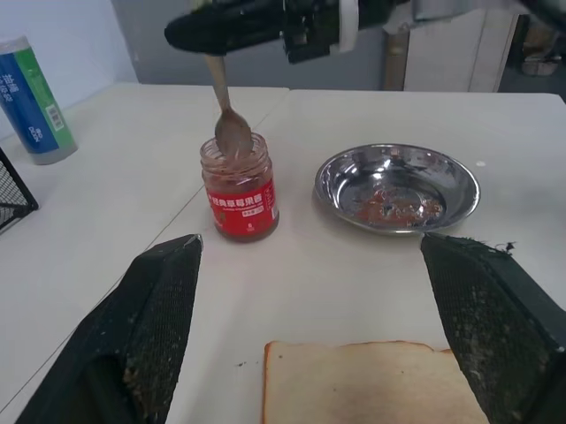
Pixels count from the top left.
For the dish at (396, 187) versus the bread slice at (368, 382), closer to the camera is the bread slice.
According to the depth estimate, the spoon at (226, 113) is 254 mm from the camera.
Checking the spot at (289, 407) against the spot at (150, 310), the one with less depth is the spot at (150, 310).
